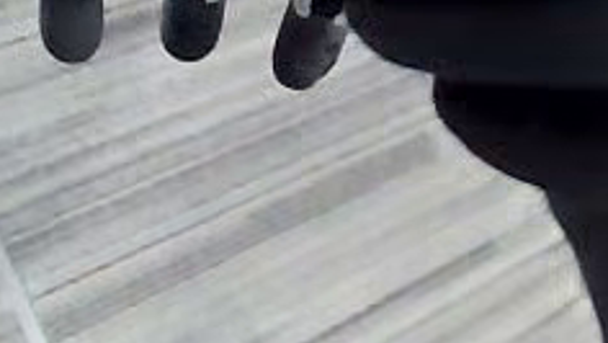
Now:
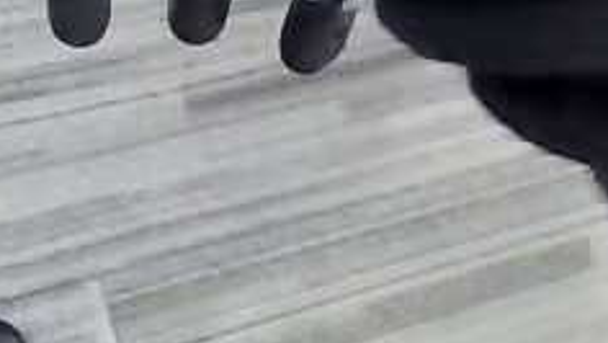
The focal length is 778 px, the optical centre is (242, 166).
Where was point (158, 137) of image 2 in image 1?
[33, 84]
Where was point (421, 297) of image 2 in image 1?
[296, 205]
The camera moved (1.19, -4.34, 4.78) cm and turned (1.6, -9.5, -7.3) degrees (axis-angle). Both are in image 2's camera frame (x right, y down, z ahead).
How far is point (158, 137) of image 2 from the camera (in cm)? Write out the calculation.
Match in image 1: (33, 84)
Lens distortion: small
Without the rotation = (33, 84) rotated by (-1.6, 9.5, 7.3) degrees = (177, 91)
Shift in y = 91 - 137 = -46 px
Pixels from centre = 91 - 166 = -75 px
Depth = (focal length * move down - pixels from centre * move ahead) / shift = (778 * (-4.34) - (-75) * 4.78) / (-46) = (-3376.52 - (-358.5)) / (-46) = -3018.02 / (-46) = 65.6 cm
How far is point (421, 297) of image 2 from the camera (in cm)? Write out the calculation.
Match in image 1: (296, 205)
Lens distortion: small
Without the rotation = (296, 205) rotated by (-1.6, 9.5, 7.3) degrees = (421, 243)
Shift in y = 243 - 297 = -54 px
Pixels from centre = 243 - 166 = 77 px
Depth = (focal length * move down - pixels from centre * move ahead) / shift = (778 * (-4.34) - 77 * 4.78) / (-54) = (-3376.52 - 368.06) / (-54) = -3744.58 / (-54) = 69.3 cm
